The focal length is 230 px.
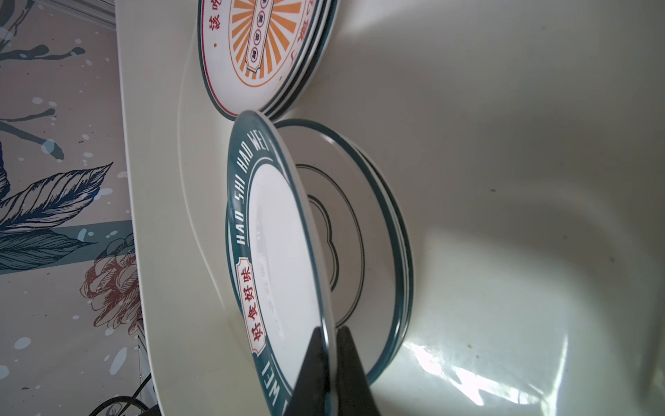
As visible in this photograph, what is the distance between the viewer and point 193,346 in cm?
24.8

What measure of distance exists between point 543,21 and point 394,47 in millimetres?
67

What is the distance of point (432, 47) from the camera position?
4.86 inches

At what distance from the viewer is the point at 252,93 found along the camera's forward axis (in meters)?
0.212

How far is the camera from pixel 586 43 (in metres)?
0.090

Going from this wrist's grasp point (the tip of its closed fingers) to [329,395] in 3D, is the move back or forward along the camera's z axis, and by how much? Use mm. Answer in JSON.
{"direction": "back", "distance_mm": 24}

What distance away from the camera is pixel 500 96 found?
10.8 cm

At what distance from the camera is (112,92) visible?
0.573 m

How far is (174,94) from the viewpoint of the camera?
9.86 inches

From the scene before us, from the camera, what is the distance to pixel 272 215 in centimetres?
16.0

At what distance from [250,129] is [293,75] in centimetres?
5.5

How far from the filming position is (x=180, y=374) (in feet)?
0.746

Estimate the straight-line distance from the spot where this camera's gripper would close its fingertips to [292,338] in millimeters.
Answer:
71

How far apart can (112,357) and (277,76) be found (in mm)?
859

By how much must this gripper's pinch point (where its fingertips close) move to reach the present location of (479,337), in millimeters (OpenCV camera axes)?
(78, 15, 27)

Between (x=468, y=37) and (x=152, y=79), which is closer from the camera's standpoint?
(x=468, y=37)

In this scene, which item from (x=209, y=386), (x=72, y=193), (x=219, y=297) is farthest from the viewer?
(x=72, y=193)

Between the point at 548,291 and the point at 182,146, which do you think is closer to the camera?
the point at 548,291

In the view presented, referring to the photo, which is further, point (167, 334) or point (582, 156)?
point (167, 334)

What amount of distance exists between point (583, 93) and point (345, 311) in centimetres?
16.8

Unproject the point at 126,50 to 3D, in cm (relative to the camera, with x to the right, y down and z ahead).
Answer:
(-19.6, -13.8, 22.2)

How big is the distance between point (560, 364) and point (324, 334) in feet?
0.355

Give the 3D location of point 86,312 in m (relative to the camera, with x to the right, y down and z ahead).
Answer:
(-0.613, 0.252, 0.583)

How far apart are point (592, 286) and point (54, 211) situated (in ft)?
2.783

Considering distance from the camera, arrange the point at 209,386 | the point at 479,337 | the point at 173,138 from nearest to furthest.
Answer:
the point at 479,337 → the point at 209,386 → the point at 173,138

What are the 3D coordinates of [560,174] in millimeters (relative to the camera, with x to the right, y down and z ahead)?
(97, -12, 98)

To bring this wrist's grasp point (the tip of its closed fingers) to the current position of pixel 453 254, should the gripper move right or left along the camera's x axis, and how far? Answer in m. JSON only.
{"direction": "right", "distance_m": 0.068}
